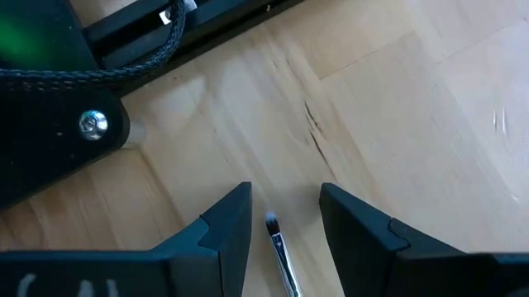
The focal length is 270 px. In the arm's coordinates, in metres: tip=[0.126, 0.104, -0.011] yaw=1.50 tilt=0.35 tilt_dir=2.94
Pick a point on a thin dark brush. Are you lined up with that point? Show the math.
Thin dark brush: at (273, 225)
Spot straight below the gripper: (291, 197)
Gap right in the image ≈ -0.007 m
Gap up in the image ≈ -0.011 m
Image right, in the arm's axes = (cos(yaw), sin(yaw)) = (cos(1.50), sin(1.50)) = (0.071, 0.997)
Image up, in the arm's axes = (-sin(yaw), cos(yaw)) = (-0.997, 0.071)
Move = gap right × image right + gap up × image up = -0.007 × (0.071, 0.997) + (-0.011) × (-0.997, 0.071) = (0.010, -0.008) m
Goal = tip + move = (0.126, 0.104) + (0.010, -0.008) = (0.136, 0.096) m
Length of the move = √(0.010² + (-0.008)²) = 0.013 m
Lined up (within 0.02 m)? 0.013 < 0.02, so yes
